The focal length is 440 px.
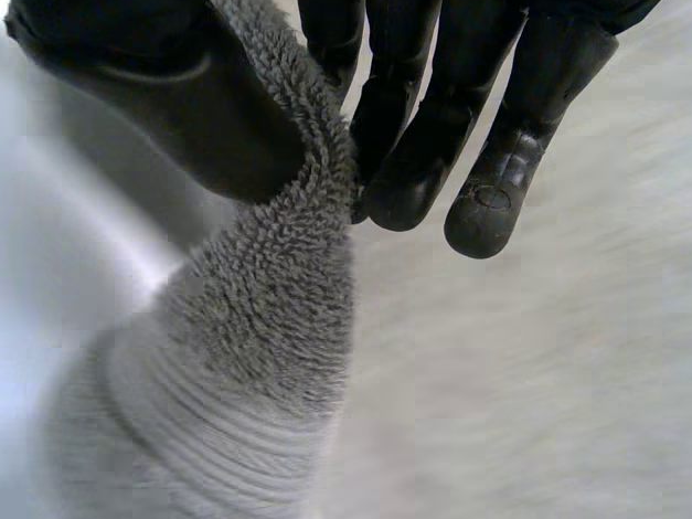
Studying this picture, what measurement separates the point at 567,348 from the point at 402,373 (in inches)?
7.86

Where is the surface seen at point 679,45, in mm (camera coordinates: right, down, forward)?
(405, -260, 527)

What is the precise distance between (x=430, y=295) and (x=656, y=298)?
25.3cm

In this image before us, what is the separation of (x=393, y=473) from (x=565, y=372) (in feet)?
0.80

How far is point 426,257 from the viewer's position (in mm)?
576

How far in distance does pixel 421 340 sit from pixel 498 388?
10.7 cm

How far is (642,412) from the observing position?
48.3 cm

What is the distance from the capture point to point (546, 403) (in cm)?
51.1

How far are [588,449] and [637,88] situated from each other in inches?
17.15

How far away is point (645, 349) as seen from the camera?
0.49 m

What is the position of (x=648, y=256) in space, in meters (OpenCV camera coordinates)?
(0.350, -0.003, 0.503)

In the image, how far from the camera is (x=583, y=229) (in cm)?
52.7

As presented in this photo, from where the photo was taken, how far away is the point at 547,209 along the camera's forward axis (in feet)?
1.78

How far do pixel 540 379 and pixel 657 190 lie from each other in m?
0.26

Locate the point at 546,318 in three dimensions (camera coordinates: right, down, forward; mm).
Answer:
(241, 71, 524)

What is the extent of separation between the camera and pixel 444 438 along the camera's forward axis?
53.7 cm

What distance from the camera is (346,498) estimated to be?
560 mm

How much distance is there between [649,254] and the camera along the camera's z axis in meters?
0.50
